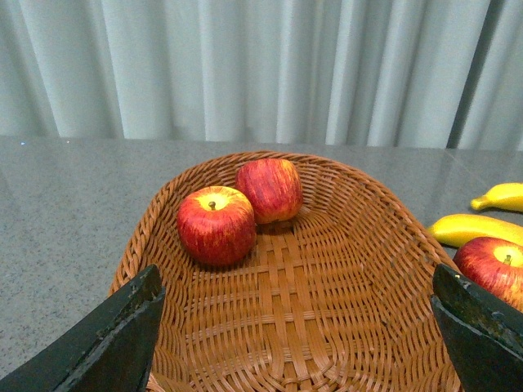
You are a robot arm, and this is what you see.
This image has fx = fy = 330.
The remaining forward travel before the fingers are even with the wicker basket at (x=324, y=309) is 0.111 m.
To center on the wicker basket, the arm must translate right.
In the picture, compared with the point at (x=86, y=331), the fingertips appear higher.
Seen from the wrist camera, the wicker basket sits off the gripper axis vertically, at 0.144 m down.
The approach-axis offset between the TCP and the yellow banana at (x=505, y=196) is 0.287 m.
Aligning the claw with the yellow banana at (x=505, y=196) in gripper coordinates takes 0.307 m right and 0.134 m down.
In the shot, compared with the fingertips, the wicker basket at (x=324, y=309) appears lower.
